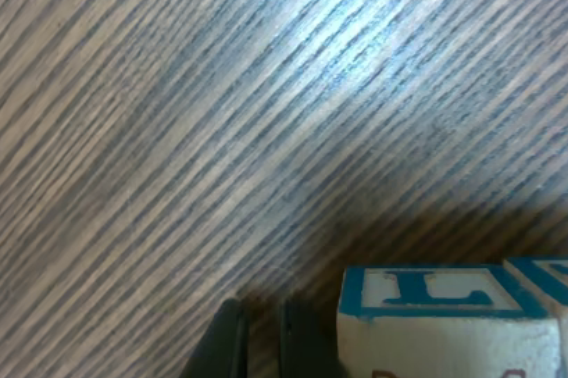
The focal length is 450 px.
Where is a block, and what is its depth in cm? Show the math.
Pixel: (450, 343)
Edges: (338, 339), (557, 339)
Apparent size = 557 - 338 = 219 px
Real size ≈ 3.0 cm
Distance from the camera = focal length × real size / apparent size = 450 × 3.0 / 219 = 6.2 cm
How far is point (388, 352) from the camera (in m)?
0.07
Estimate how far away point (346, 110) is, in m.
0.09
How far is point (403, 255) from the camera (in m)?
0.09
